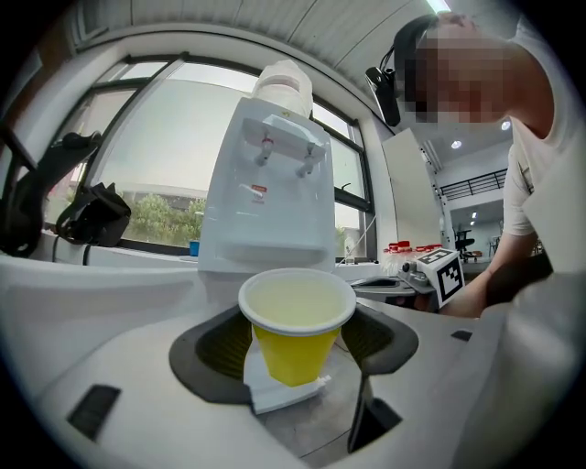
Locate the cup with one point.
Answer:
(291, 354)

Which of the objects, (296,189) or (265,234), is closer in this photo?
(265,234)

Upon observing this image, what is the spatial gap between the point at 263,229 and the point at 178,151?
101.9cm

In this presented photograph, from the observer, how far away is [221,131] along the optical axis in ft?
2.804

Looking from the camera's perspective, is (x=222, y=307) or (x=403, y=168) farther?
(x=403, y=168)

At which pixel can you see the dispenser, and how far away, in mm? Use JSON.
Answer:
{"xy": [271, 191], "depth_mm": 311}

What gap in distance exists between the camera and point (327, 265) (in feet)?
1.061

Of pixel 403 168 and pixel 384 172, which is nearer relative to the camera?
pixel 403 168

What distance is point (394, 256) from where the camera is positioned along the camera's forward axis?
25.46 inches

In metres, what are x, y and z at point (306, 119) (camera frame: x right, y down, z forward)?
(0.041, -0.356, 0.350)

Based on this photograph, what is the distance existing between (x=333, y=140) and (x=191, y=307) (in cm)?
183.1

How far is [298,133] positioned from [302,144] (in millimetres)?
33

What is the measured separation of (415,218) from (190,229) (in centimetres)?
185.4

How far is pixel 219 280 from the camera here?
24.9cm

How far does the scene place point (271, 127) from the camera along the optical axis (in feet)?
0.955

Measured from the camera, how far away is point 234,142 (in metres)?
0.257

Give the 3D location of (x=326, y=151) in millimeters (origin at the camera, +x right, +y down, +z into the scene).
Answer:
(102, -256, 378)

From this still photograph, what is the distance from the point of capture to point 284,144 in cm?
32.4

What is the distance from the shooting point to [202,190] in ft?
2.563
